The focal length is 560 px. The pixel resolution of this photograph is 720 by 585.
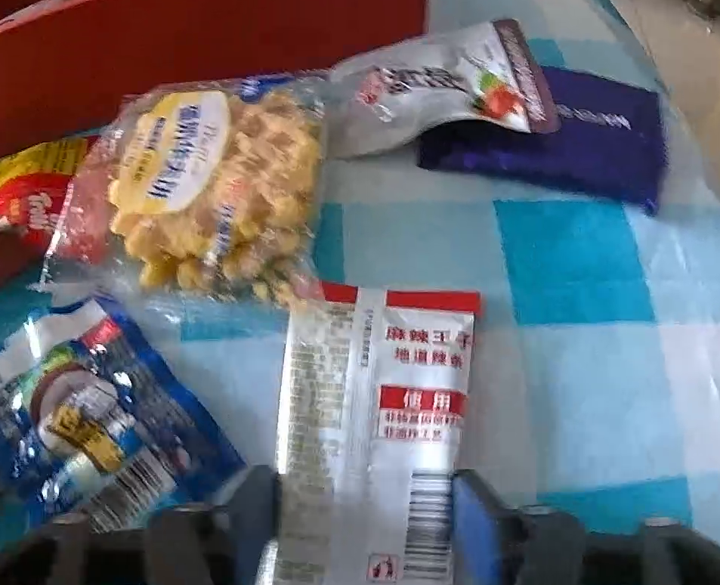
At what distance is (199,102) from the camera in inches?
7.43

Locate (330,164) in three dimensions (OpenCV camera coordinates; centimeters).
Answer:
(-1.1, -4.9, 21.3)

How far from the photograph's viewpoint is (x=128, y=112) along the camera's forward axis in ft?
0.634

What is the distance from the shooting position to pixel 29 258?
189mm

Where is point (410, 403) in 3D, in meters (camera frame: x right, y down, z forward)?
(0.013, 0.028, 0.142)

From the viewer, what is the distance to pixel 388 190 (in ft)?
0.678

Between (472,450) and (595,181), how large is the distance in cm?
11.4

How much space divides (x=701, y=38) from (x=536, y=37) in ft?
2.486

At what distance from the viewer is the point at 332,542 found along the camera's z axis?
128 mm

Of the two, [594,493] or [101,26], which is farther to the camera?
[101,26]

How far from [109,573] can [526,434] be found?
127 mm

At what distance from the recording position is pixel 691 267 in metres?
0.193

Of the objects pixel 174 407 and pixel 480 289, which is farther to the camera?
pixel 480 289

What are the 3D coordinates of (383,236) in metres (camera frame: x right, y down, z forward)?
(0.008, -0.020, 0.197)

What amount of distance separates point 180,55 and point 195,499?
174 millimetres

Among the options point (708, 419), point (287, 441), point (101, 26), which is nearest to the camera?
point (287, 441)

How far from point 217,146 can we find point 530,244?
11.4cm

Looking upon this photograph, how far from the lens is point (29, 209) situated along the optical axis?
0.177 metres

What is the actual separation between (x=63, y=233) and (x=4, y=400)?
0.195 ft

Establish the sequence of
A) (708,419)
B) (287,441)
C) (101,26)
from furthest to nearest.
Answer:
1. (101,26)
2. (708,419)
3. (287,441)

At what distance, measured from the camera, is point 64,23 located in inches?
7.21

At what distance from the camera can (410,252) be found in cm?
19.4
